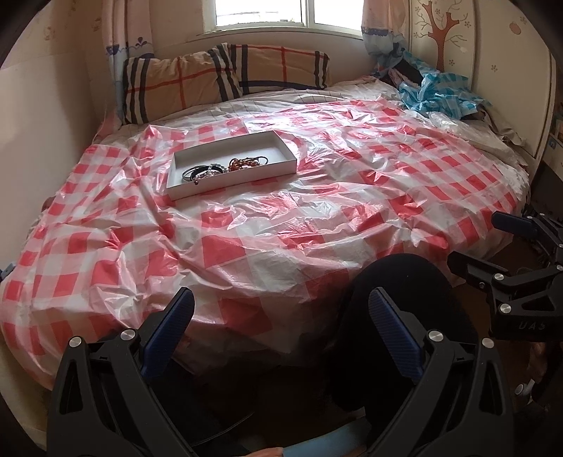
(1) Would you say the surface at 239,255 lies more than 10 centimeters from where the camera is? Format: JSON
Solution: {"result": true}
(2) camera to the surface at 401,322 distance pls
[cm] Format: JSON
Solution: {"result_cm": 7.7}
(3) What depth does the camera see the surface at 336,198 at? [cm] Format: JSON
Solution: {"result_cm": 38.6}
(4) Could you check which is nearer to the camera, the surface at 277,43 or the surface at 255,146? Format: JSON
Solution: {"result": "surface at 255,146"}
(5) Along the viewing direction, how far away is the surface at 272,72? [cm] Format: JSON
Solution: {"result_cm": 96.6}
